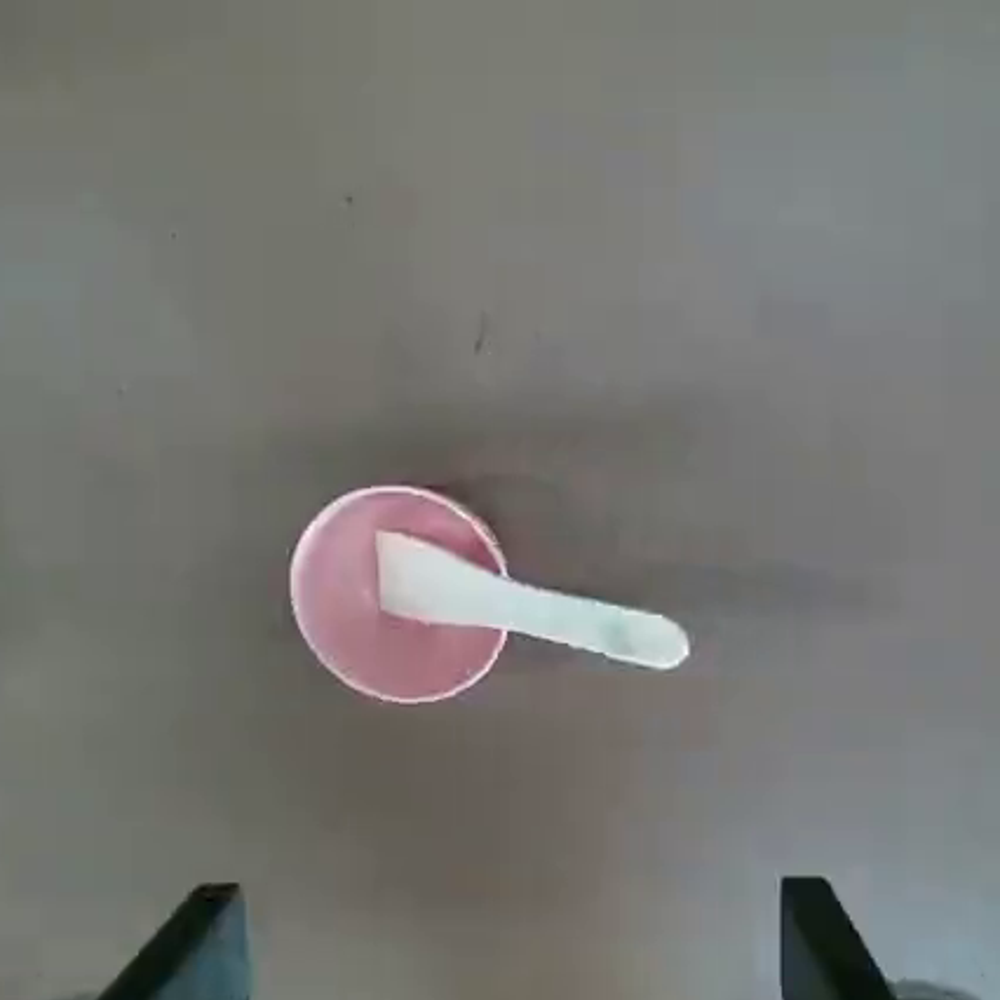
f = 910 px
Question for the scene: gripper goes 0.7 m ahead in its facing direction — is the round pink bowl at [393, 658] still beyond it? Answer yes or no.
no

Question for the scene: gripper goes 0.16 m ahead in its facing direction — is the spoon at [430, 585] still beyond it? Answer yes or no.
yes

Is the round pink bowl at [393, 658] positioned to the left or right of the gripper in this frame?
left

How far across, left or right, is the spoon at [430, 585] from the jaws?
left: 7.0 cm

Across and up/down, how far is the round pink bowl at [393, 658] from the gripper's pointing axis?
left: 9.2 cm / down: 3.7 cm

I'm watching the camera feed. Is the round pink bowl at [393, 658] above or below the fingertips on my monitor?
above

